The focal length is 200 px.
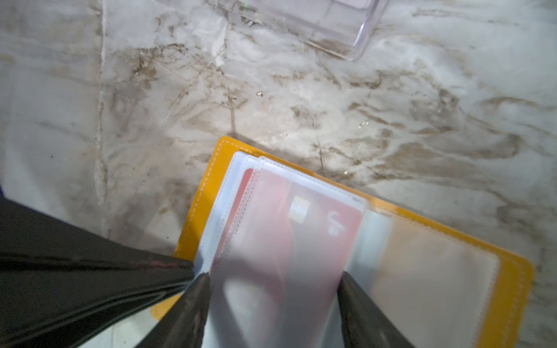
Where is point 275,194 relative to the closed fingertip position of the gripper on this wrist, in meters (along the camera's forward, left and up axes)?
(0.003, -0.002, 0.040)

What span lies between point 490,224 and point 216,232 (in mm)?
135

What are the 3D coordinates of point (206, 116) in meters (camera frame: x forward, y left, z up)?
(0.125, 0.044, 0.033)

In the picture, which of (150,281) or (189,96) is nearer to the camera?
(150,281)

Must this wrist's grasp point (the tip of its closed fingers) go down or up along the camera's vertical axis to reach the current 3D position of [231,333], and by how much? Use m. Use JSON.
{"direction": "down", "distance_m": 0.020}

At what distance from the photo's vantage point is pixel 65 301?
6.3 cm

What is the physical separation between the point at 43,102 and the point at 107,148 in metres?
0.070

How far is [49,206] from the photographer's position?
0.133 m

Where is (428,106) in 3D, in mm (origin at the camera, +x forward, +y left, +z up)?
(107, -84, 33)

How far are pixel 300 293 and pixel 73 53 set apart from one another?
22.4 cm

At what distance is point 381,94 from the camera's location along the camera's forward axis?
111mm

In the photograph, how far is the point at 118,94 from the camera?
5.42 inches

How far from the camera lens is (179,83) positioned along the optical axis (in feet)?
0.432

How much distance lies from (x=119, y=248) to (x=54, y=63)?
6.50 inches

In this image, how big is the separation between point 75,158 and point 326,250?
0.174 metres

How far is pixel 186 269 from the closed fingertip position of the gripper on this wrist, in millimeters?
44

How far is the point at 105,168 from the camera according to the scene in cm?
13.1

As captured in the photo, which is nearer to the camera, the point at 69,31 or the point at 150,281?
the point at 150,281

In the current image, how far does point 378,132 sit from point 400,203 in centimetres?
3.7

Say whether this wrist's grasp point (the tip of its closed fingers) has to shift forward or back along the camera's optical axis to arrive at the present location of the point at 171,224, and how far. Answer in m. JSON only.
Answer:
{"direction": "forward", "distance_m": 0.024}

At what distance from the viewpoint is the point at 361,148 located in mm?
109

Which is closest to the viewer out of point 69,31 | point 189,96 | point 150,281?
point 150,281

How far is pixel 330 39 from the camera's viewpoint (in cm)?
11.9

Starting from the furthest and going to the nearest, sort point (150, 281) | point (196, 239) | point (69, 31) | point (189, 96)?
point (69, 31)
point (189, 96)
point (196, 239)
point (150, 281)

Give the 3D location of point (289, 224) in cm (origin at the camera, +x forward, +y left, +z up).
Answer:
(9.4, -0.7, -2.4)

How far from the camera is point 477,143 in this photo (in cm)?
10.1
